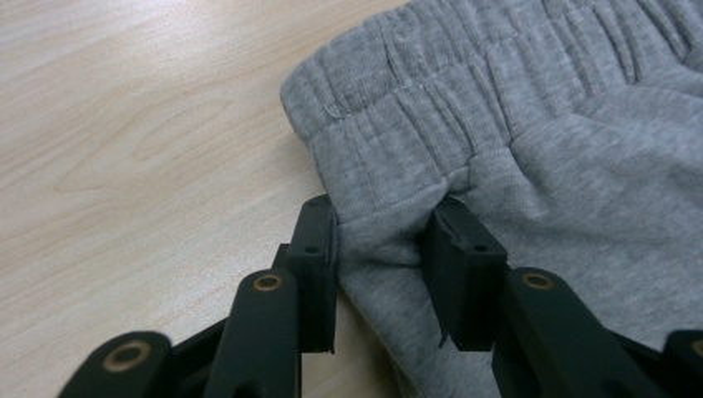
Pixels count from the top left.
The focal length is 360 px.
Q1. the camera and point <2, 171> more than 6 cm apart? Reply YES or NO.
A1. YES

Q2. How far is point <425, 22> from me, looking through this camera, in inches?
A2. 3.6 in

